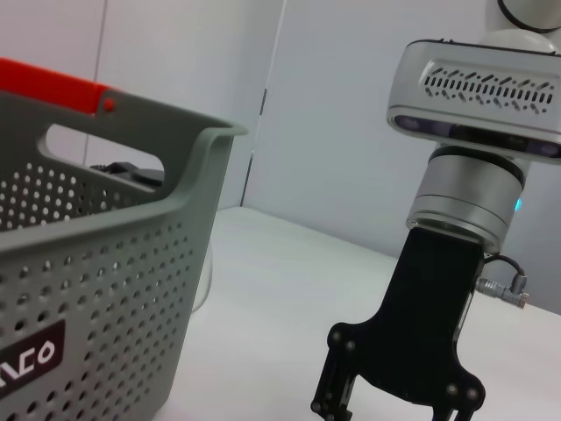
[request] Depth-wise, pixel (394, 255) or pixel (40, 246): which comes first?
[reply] Pixel (40, 246) sits closer.
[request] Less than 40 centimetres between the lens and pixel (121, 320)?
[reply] Yes
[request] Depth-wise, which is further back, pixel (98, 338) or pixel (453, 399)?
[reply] Pixel (453, 399) is further.
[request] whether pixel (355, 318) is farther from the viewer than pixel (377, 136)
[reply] No
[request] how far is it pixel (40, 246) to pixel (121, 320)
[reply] It's about 8.0 centimetres.
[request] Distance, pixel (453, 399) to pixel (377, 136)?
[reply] roughly 61.3 centimetres
